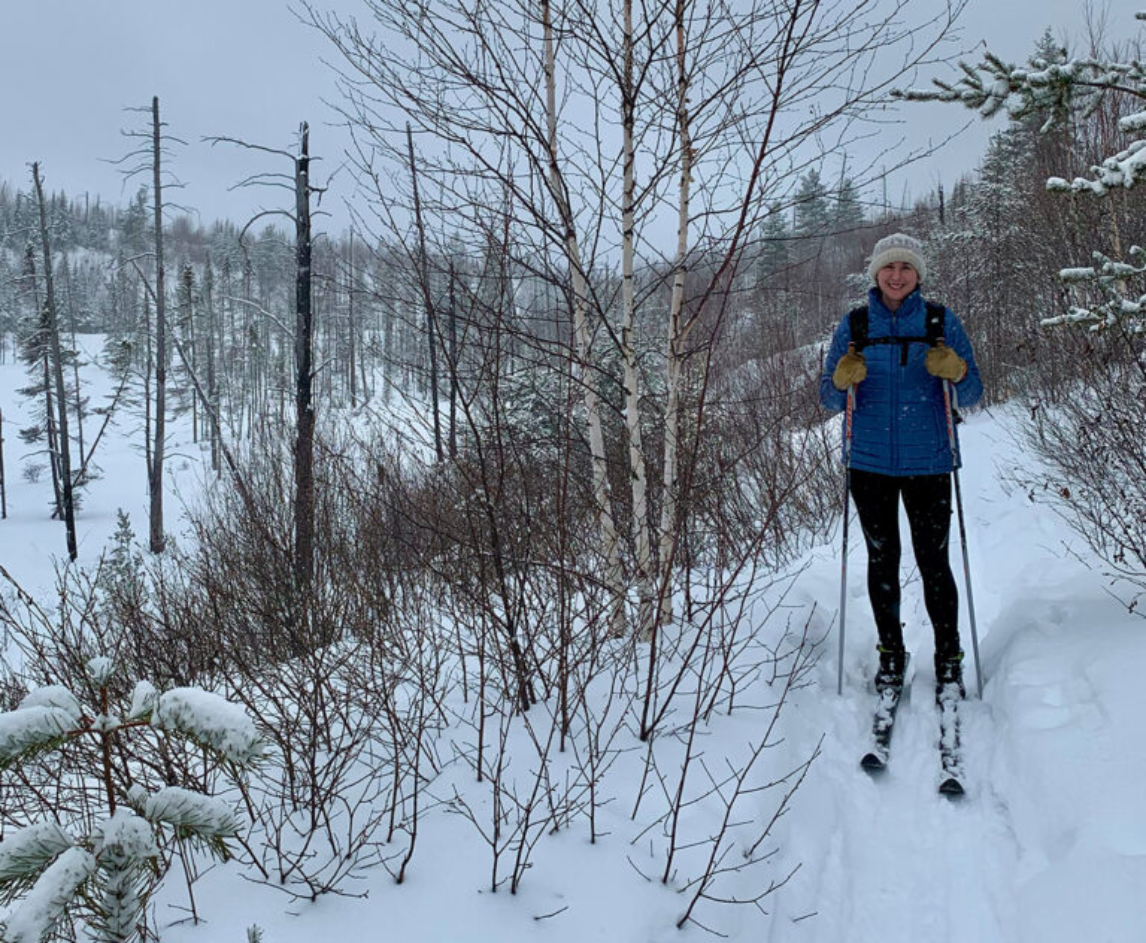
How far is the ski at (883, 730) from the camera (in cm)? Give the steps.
Edge pixels: (893, 686), (870, 775)
True size ≈ 38.8 cm
Apparent size = sqrt((893 - 870)^2 + (775 - 686)^2) = 92 px
Focal length ≈ 650 px
Depth = focal length * true size / apparent size = 650 * 38.8 / 92 = 274.1 cm
